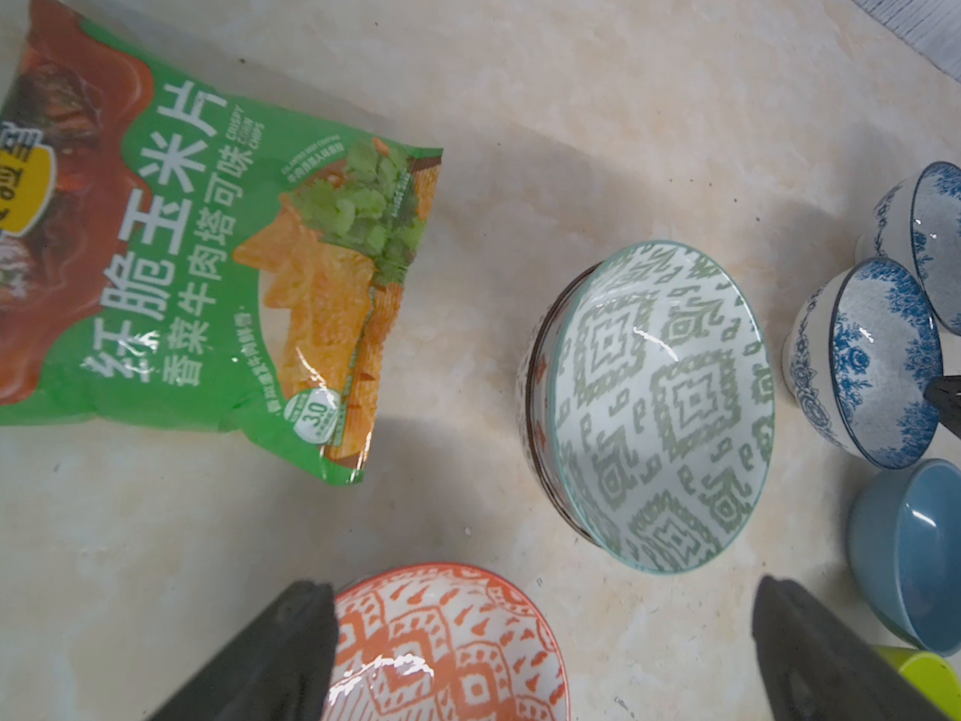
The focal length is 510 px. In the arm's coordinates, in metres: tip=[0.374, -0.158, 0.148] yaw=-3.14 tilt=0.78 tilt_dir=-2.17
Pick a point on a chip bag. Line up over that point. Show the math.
Chip bag: pixel (125, 275)
Where the gripper would land: (368, 477)
Error right in the image: about -0.082 m
Error up in the image: about 0.066 m
Image right, in the arm's axes = (cos(yaw), sin(yaw)) = (cos(-3.14), sin(-3.14)) = (-1.000, -0.002)
Image up, in the arm's axes = (-sin(yaw), cos(yaw)) = (0.002, -1.000)
Move = error right * image right + error up * image up = -0.082 * (-1.000, -0.002) + 0.066 * (0.002, -1.000) = (0.082, -0.066) m
New position = tip + move = (0.374, -0.158) + (0.082, -0.066) = (0.456, -0.224) m
Distance to move = sqrt(0.082^2 + (-0.066)^2) = 0.105 m
Lined up to begin with (within 0.02 m)? 0.105 >= 0.02, so no
